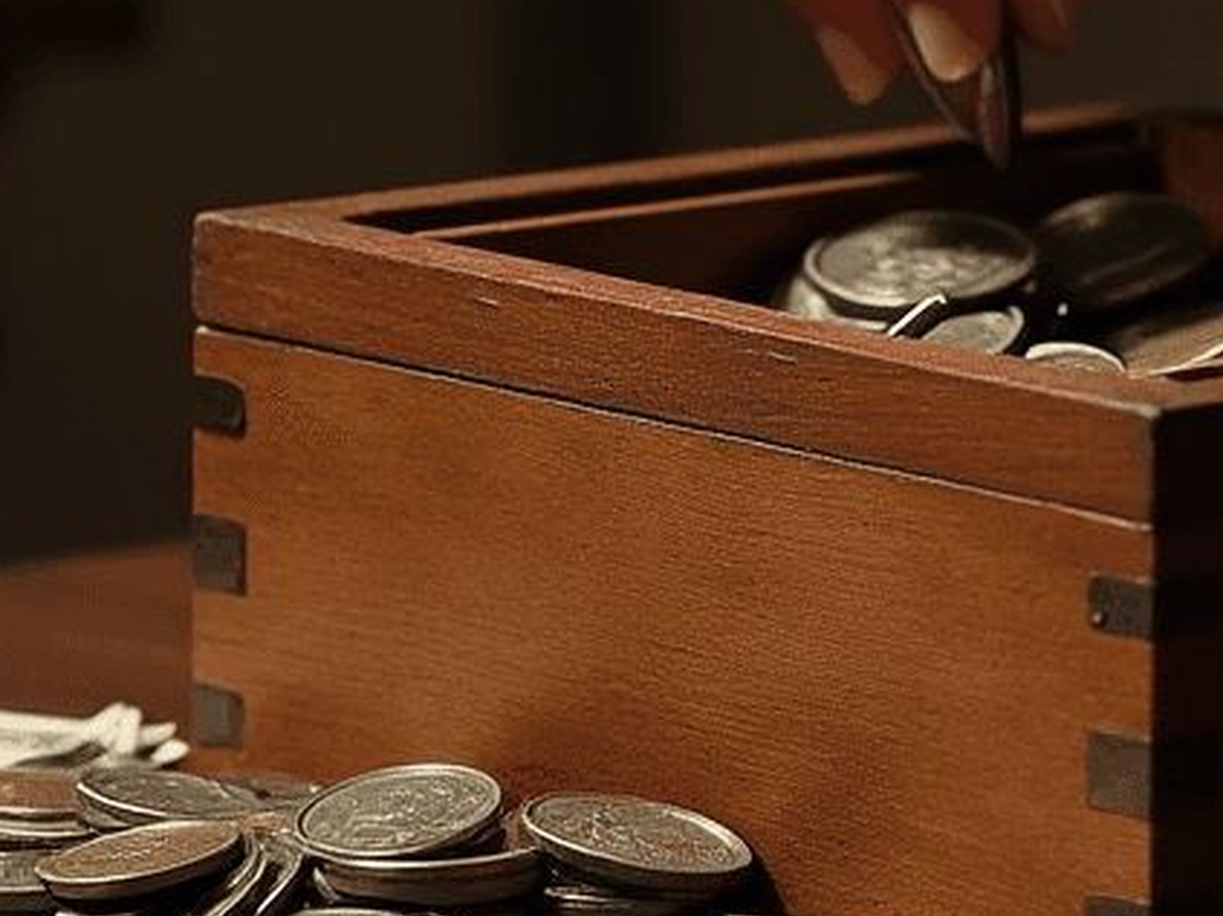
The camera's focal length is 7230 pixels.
**Question:** 1.7 metres: is the silver coin at pixel (440, 879) farther than that from the camera?
A) No B) Yes
**Answer:** A

**Question:** Measure the straight-line distance from the silver coin at pixel (440, 879) to the open wooden box at pixel (1201, 553).
A) 0.13 metres B) 0.19 metres
**Answer:** A

**Question:** am i right that the open wooden box at pixel (1201, 553) is further from camera than point (625, 203)
A) No B) Yes
**Answer:** A

**Question:** From this vantage point, how far off is point (628, 431)?
A) 2.07 metres B) 3.72 metres C) 6.68 metres D) 1.16 metres
**Answer:** D

**Question:** What's the 3D distance point (941, 729) to point (377, 683)?
A) 0.13 metres B) 0.06 metres
**Answer:** A

